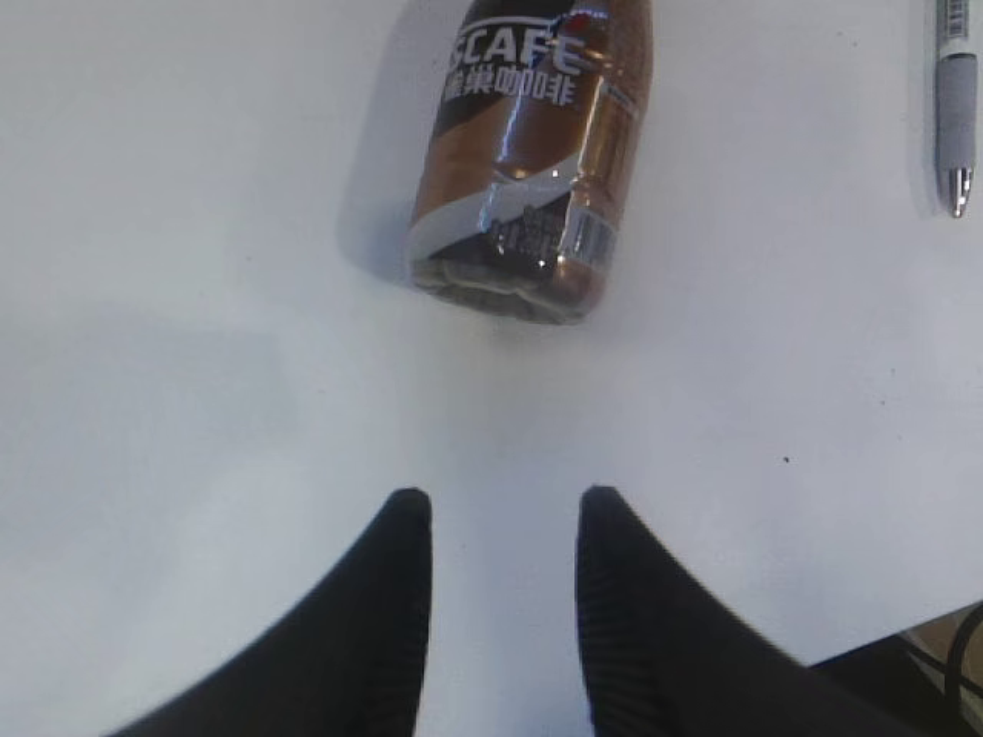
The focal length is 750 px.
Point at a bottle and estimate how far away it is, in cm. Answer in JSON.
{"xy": [544, 99], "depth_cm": 19.1}
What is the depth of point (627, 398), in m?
0.253
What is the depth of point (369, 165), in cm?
24.3
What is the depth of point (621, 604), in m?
0.089
